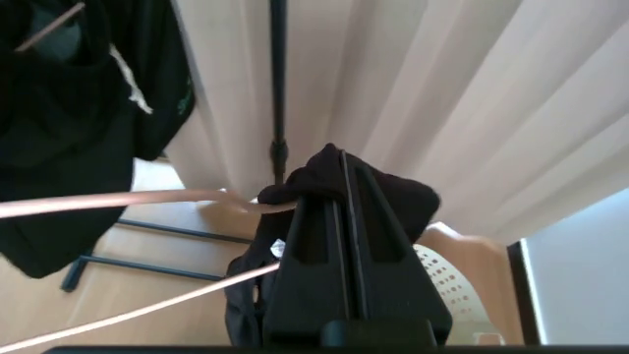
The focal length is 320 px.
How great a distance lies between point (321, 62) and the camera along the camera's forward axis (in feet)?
2.295

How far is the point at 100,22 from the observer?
505 mm

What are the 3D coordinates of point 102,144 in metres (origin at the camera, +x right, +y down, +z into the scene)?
(-0.422, -0.067, 0.636)

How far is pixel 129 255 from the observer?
1.220 meters

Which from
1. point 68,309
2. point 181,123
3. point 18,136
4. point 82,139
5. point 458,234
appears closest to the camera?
point 18,136

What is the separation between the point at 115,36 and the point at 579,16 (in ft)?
2.702

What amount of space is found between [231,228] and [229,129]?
536 mm

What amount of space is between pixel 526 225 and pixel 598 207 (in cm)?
29.2

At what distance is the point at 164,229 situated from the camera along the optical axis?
1.272 metres

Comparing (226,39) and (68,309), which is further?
(68,309)

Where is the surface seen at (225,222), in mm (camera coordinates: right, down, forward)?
(-358, 189, 1322)

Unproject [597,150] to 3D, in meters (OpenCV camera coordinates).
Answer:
(0.798, -0.073, 0.872)

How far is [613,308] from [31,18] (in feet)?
4.624

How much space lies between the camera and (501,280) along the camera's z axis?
130.6cm

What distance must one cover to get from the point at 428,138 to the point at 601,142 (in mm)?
459

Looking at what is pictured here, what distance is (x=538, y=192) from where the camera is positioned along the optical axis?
43.41 inches

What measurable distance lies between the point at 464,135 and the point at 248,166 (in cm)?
69.7

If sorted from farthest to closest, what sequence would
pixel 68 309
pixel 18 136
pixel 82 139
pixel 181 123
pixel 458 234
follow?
1. pixel 458 234
2. pixel 68 309
3. pixel 181 123
4. pixel 82 139
5. pixel 18 136

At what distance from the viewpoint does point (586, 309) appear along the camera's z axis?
946 millimetres

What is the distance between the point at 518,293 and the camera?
1.243 meters

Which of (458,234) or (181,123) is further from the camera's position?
(458,234)

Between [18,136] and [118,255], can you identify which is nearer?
[18,136]

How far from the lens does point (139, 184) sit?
52.74 inches
